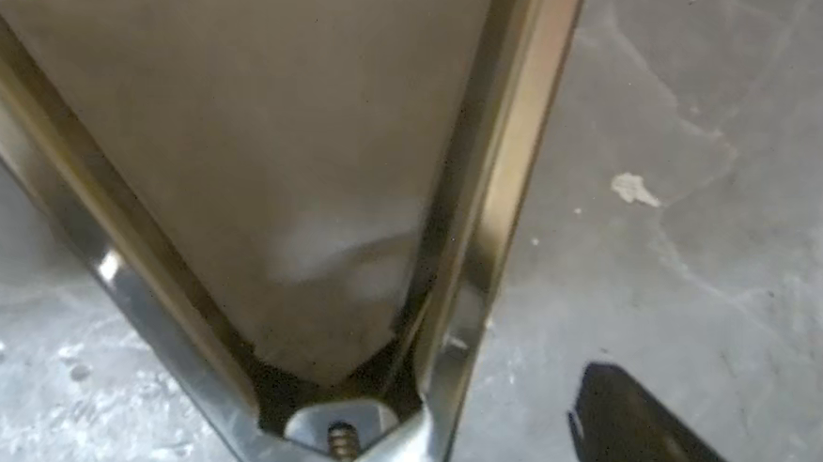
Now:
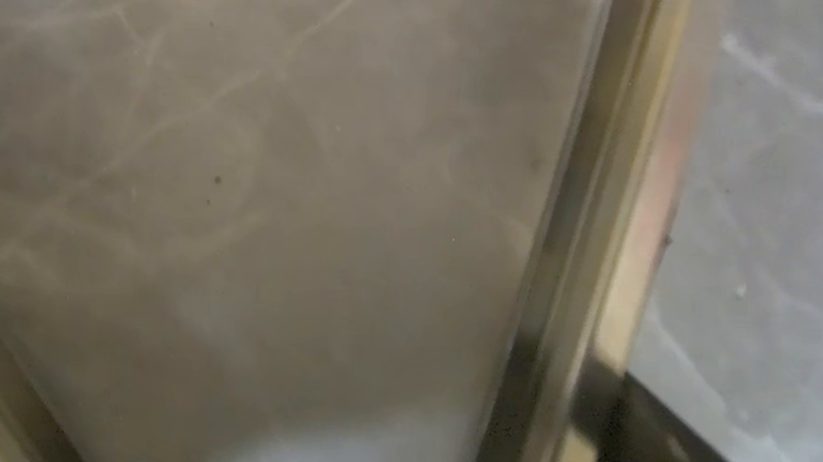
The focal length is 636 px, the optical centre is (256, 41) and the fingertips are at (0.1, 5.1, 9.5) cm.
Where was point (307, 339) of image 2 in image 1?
[295, 50]
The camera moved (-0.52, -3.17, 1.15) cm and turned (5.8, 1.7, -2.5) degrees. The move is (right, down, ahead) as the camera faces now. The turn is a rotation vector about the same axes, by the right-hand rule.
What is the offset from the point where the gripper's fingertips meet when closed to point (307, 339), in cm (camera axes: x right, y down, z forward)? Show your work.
Same point in image 1: (295, 50)
Lens distortion: small
Corrected for the turn = (295, 50) rotated by (-5.8, -1.7, 2.5) degrees = (274, 116)
Disparity in y = 116 - 339 = -223 px
Pixels from centre = 116 - 41 = 75 px
Depth = (focal length * move down - pixels from centre * move ahead) / disparity = (636 * (-3.17) - 75 * 1.15) / (-223) = (-2016.12 - 86.25) / (-223) = -2102.37 / (-223) = 9.4 cm
Right of the camera ~ 0.8 cm
Down from the camera ~ 4.1 cm
From the fingertips = (right, down, depth) - fingertips = (0.8, 4.1, 9.4) - (0.1, 5.1, 9.5) = (0.7, -1.0, -0.1) cm
Is that point where the fingertips would close? yes
